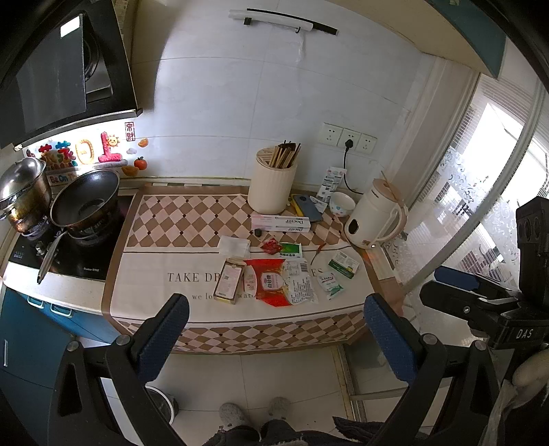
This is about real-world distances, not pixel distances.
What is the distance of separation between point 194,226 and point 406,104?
0.934 metres

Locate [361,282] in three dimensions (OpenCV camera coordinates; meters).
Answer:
(0.300, 0.174, 0.638)

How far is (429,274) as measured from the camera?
56.3 centimetres

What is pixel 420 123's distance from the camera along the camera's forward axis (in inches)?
21.42

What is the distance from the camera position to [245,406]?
79.0cm

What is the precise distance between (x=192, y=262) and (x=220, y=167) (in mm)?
378

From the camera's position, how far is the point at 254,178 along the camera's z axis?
693 millimetres

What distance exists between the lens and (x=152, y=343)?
6.5 centimetres

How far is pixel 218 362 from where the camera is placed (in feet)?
3.056

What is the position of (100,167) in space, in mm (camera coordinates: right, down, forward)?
(-682, -251, 578)

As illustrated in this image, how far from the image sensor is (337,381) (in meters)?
0.950

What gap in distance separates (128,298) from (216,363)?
74.3 cm

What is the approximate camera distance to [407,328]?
0.068 meters

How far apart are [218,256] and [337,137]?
610 millimetres

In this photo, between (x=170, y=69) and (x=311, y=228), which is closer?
(x=170, y=69)

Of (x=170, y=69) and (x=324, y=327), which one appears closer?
(x=170, y=69)

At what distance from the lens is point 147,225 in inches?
23.40

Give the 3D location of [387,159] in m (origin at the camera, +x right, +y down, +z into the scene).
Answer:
(0.499, -0.308, 0.757)

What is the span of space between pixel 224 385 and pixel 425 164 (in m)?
1.373

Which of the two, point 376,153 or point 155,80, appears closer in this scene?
point 155,80

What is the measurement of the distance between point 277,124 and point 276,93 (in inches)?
4.51
